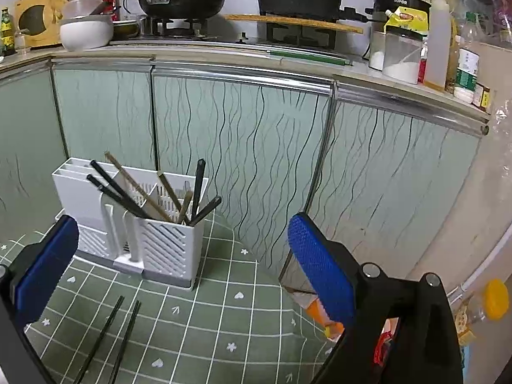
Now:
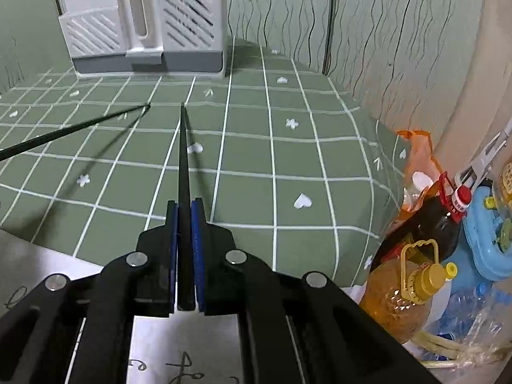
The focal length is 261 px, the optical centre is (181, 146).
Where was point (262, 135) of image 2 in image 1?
[206, 357]
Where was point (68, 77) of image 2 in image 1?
hidden
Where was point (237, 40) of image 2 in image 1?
[214, 230]
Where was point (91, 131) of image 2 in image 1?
[87, 330]
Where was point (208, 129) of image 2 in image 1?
[169, 348]
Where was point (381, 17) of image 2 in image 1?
[361, 192]
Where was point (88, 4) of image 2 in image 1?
[81, 213]
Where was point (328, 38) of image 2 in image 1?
[306, 208]
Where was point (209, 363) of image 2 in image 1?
out of view
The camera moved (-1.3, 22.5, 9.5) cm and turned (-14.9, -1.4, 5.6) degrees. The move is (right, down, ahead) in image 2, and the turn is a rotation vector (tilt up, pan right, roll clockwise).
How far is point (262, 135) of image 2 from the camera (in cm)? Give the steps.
Match in image 1: (206, 357)
Lens distortion: too large to triangulate
Estimated depth ≈ 25.1 cm
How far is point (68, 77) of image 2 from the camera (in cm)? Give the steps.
Match in image 1: hidden, so can't triangulate
Estimated depth ≈ 41.4 cm
